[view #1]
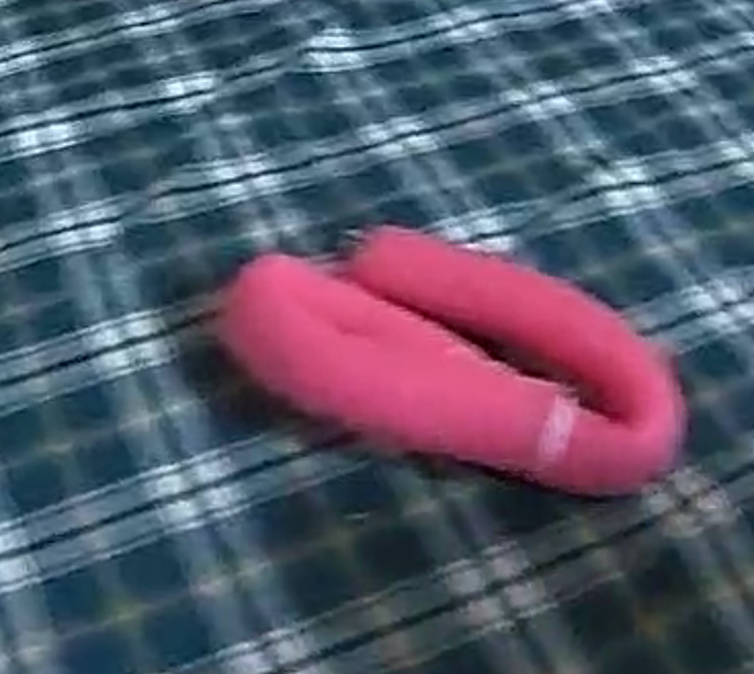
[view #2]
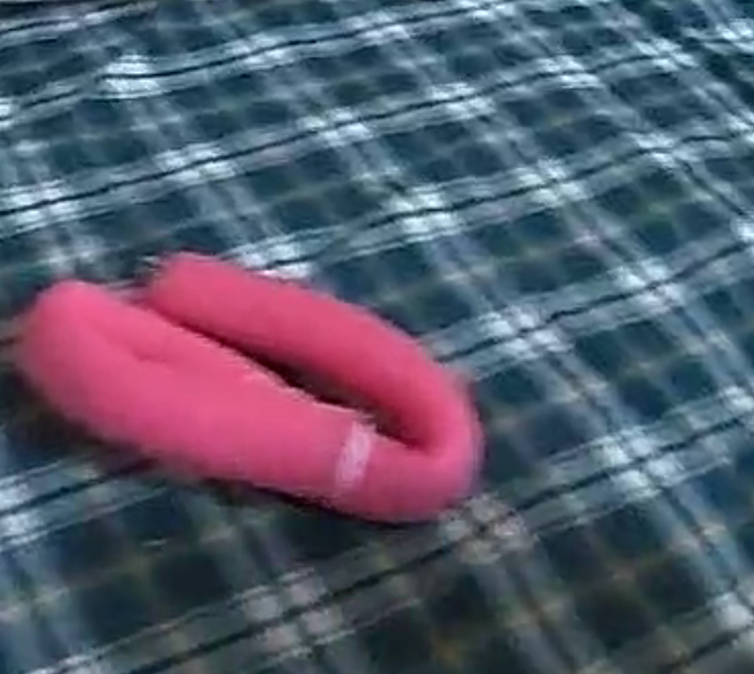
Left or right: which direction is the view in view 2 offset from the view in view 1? Right.
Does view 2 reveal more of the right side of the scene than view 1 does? Yes.
